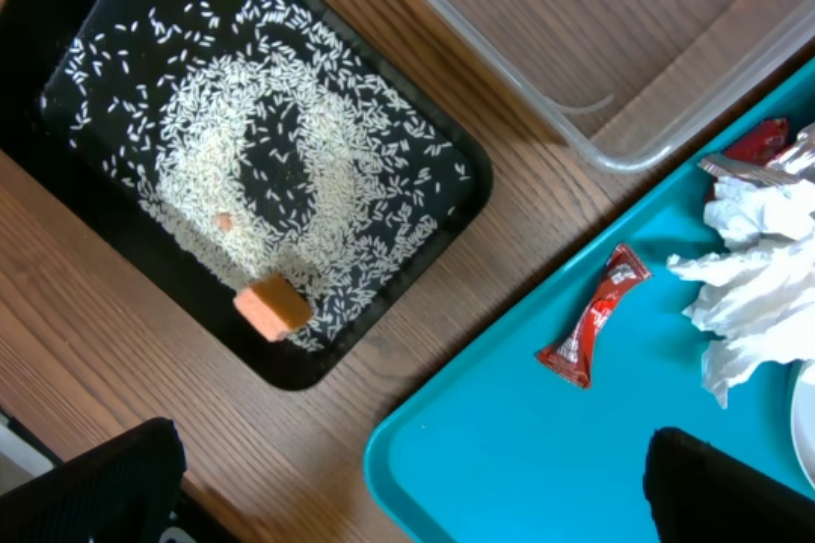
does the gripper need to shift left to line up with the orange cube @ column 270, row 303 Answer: Yes
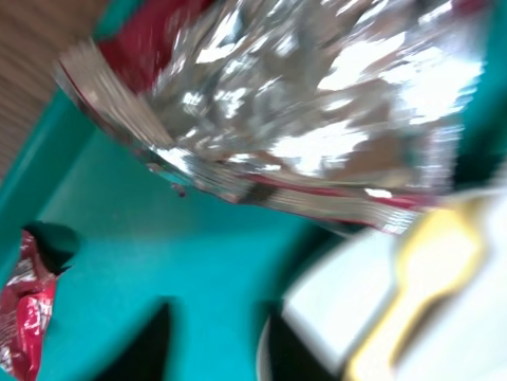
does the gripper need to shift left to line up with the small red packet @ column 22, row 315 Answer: Yes
